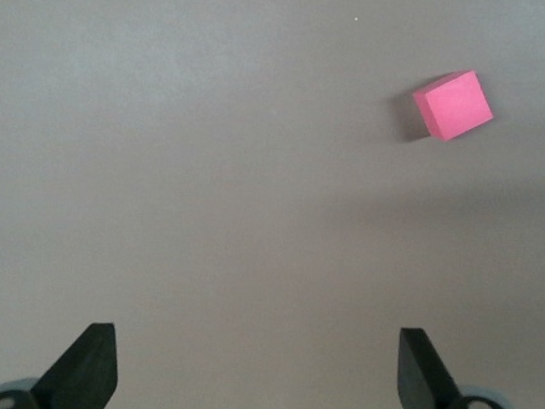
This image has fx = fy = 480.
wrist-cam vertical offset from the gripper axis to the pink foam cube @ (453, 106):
104 mm up
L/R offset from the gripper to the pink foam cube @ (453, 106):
194 mm to the right
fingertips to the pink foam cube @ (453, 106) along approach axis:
383 mm
